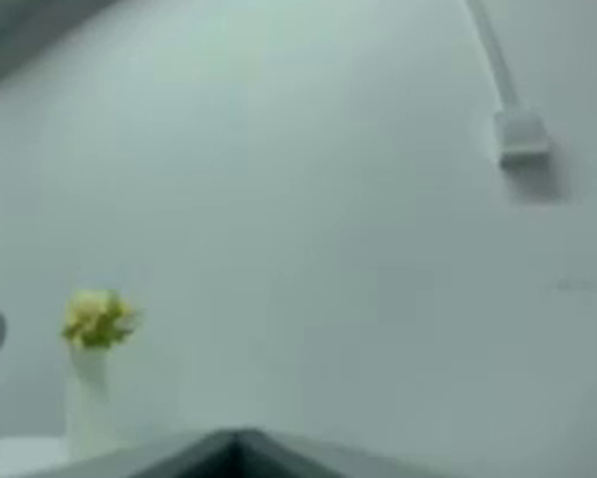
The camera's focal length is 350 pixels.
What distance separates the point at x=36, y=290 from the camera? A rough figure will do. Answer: about 93 cm
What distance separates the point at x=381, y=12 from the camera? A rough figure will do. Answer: about 73 cm
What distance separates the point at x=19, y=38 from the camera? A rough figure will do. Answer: about 134 cm
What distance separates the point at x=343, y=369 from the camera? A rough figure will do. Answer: about 62 cm
